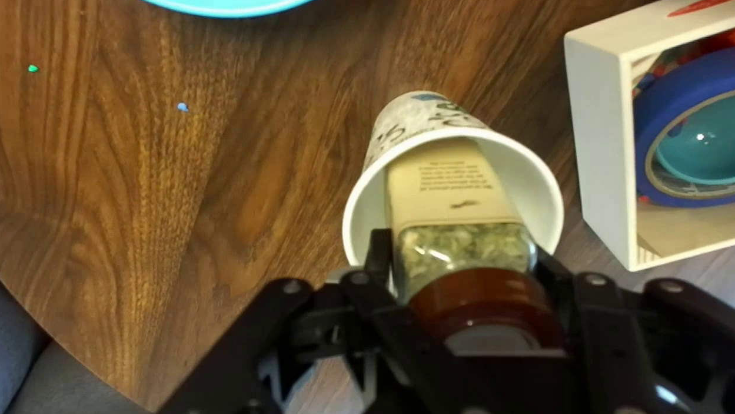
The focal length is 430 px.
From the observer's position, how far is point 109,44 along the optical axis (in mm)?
238

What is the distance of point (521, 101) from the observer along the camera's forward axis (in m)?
0.266

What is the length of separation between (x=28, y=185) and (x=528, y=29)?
323 mm

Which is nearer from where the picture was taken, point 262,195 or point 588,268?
point 262,195

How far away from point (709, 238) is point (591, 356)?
0.759ft

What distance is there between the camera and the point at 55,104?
0.253 meters

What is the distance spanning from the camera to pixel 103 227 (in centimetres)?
29.7

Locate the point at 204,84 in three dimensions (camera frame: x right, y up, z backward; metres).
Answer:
(-0.095, 0.071, -0.251)

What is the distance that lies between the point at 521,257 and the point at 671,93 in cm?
16.3

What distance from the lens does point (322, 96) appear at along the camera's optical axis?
25.8cm

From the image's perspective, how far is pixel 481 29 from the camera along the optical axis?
244 mm

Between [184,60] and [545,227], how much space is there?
0.211 meters

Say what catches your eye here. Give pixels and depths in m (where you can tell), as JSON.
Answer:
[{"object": "salt shaker", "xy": [455, 191], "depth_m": 0.164}, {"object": "pale patterned cup", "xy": [393, 132]}]

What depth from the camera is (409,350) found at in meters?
0.087

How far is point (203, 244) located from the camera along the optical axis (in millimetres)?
307

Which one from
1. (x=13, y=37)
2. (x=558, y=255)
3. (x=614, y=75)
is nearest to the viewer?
(x=614, y=75)

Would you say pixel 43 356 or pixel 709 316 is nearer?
pixel 709 316

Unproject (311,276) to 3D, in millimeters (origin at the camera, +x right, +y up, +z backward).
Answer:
(-42, -53, -327)
